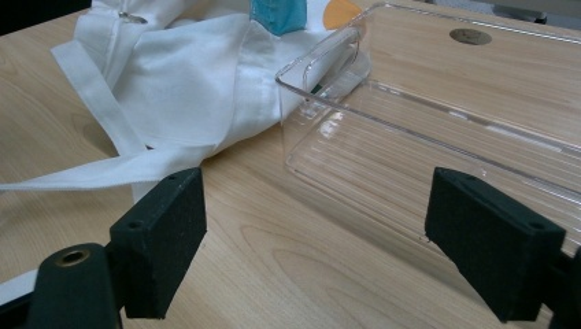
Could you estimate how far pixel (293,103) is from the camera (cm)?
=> Around 18.7 centimeters
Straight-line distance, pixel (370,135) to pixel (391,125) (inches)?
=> Around 4.4 inches
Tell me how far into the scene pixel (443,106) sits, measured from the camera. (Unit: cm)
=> Around 28.3 centimeters
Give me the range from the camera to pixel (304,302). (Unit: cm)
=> Around 16.6 centimeters
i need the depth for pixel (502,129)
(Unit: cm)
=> Around 25.8 centimeters
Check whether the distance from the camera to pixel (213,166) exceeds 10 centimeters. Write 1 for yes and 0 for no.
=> 1
